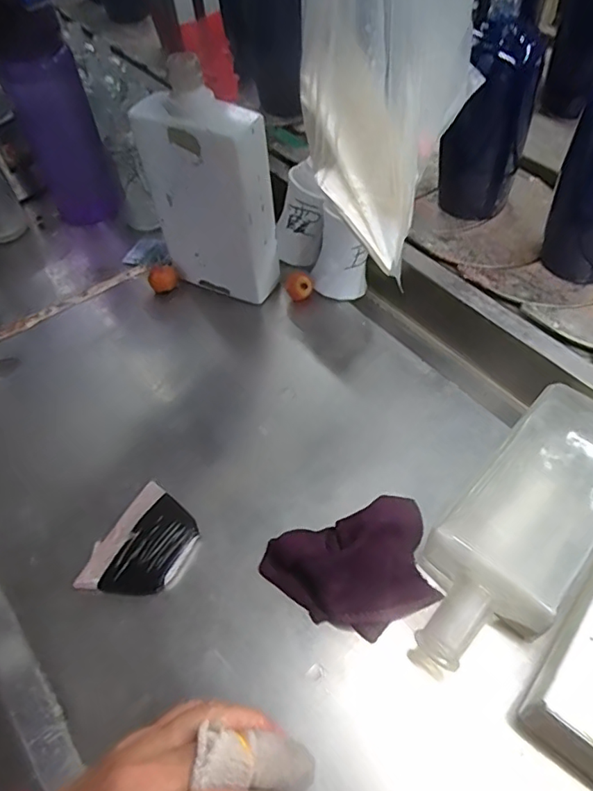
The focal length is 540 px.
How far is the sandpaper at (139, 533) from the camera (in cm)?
38.3
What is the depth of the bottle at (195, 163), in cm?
49.3
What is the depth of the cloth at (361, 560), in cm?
35.5
